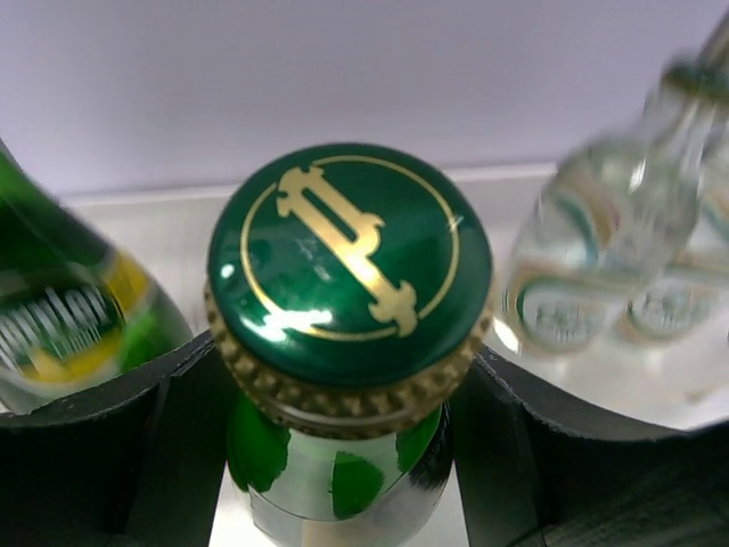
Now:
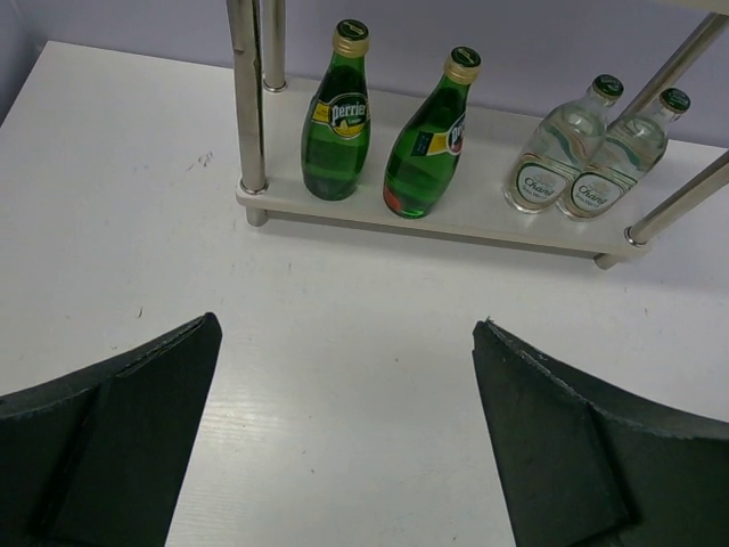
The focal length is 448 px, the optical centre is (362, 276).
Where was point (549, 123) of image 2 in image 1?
[561, 191]
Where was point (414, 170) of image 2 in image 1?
hidden
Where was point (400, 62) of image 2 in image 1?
[269, 135]
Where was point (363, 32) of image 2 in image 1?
out of view
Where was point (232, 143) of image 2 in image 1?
out of view
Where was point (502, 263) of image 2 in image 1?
hidden
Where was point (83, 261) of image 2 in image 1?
out of view
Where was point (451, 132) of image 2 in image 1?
hidden
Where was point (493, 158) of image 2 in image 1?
hidden
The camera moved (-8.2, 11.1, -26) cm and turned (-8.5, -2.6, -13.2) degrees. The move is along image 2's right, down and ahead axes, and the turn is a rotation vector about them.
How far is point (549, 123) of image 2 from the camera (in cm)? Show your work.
Match in image 1: (561, 191)
Lens distortion: small
Corrected for the turn = (561, 191) rotated by (8.5, 2.6, 13.2) degrees = (616, 171)
Parallax in x = 616 − 549 = 67 px
Pixels from centre = 616 − 362 = 254 px
Depth = (focal length × move right − pixels from centre × move ahead) ÷ parallax = (448 × (-8.2) − 254 × (-26)) ÷ 67 = (-3673.6 − (-6604)) ÷ 67 = 2930.4 ÷ 67 = 43.7 cm
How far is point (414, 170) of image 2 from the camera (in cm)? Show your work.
Match in image 1: hidden, so can't triangulate
Depth ≈ 43.1 cm
